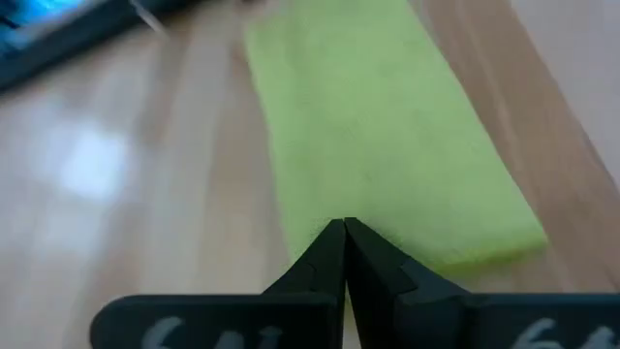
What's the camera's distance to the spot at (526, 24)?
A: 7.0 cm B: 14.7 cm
B
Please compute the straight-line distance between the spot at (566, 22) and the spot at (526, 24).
1.5 cm.
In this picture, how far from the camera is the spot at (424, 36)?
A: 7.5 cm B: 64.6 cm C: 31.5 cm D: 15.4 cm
D
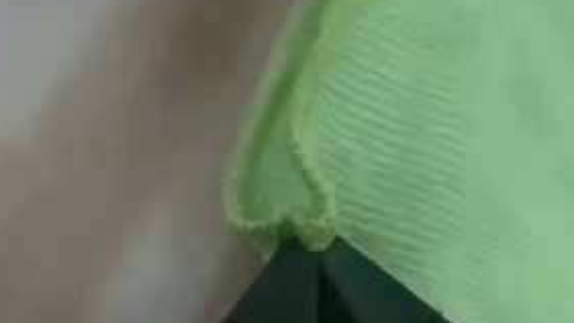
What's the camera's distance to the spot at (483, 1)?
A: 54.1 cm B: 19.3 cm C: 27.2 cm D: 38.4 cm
B
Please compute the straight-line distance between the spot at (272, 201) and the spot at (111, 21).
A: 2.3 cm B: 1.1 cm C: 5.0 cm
C
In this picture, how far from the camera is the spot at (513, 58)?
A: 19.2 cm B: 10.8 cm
A
